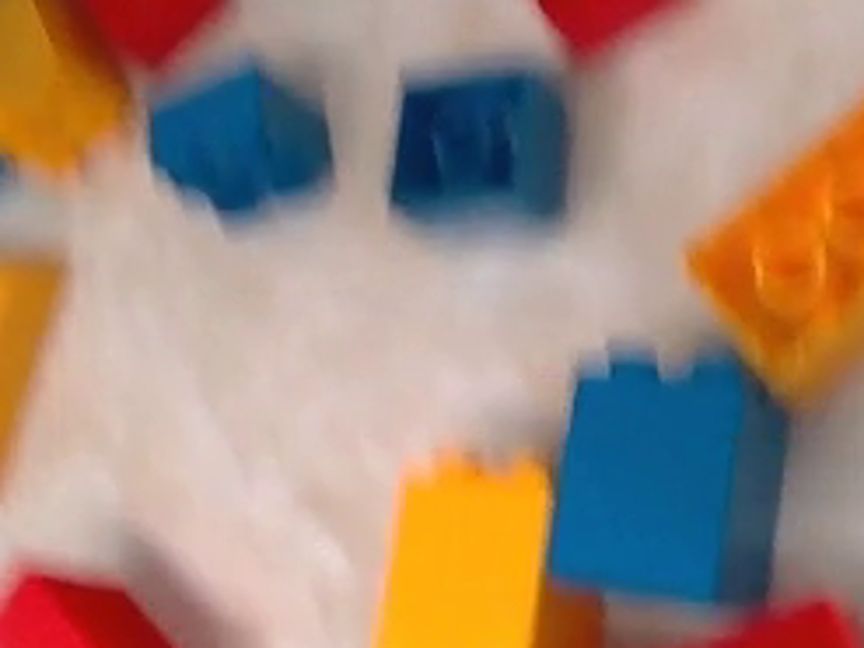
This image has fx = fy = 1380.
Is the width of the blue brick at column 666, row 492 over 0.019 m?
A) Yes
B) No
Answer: A) Yes
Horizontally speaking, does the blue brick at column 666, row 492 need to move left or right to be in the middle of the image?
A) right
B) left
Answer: B) left
